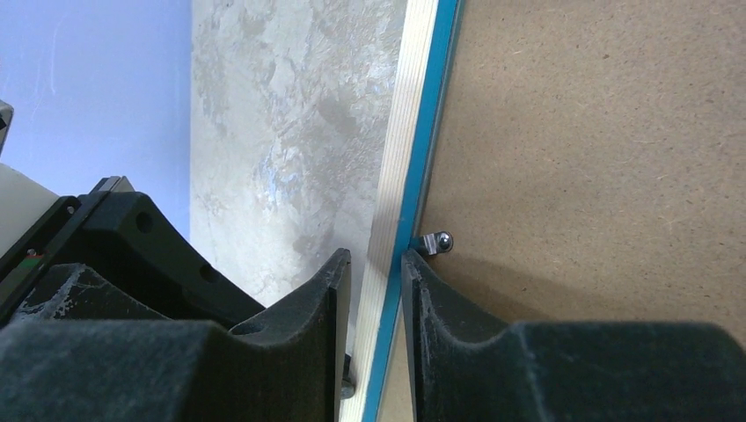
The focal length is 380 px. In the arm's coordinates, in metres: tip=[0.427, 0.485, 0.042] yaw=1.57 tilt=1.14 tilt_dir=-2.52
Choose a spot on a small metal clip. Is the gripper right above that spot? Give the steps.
Small metal clip: pixel (437, 242)
Spot straight below the gripper: (383, 255)
Gap right in the image ~ 0.021 m
Gap up in the image ~ 0.007 m
Image right, in the arm's axes = (cos(yaw), sin(yaw)) = (cos(1.57), sin(1.57)) = (0.001, 1.000)
Image up, in the arm's axes = (-sin(yaw), cos(yaw)) = (-1.000, 0.001)
Move = gap right * image right + gap up * image up = 0.021 * (0.001, 1.000) + 0.007 * (-1.000, 0.001) = (-0.007, 0.021) m
Target = tip + move = (0.427, 0.485) + (-0.007, 0.021) = (0.420, 0.506) m
Length of the move = sqrt((-0.007)**2 + 0.021**2) = 0.022 m
Lined up (within 0.02 m)? 0.022 >= 0.02, so no
